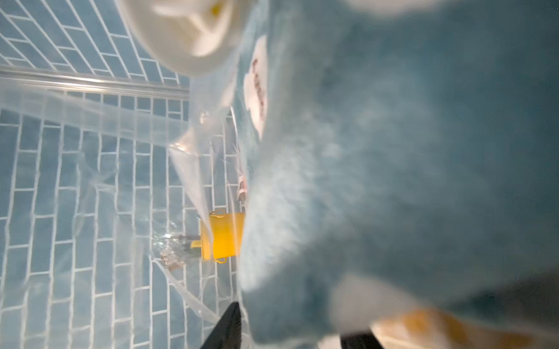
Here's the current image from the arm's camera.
- For this image, determine the depth of the spot at pixel column 81, row 79. Use centimeters. Format: JSON
- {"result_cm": 58.6}
- Based on this photo, what's the distance between the spot at pixel column 175, row 270 and the spot at pixel column 81, row 79 (centimeters)? Format: JSON
- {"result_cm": 53.3}
- Estimate depth: the spot at pixel column 102, row 91. Use centimeters. Format: JSON
- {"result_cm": 61.3}
- Is the spot at pixel column 103, row 232 less than 30 cm from the camera? Format: JSON
- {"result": false}
- Camera-to-spot at pixel column 174, row 241 range (centimeters)? Format: JSON
- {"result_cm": 58.9}
- How much distance separates the camera from the spot at pixel column 52, row 54 (centimeters)? Format: JSON
- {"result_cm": 51.9}
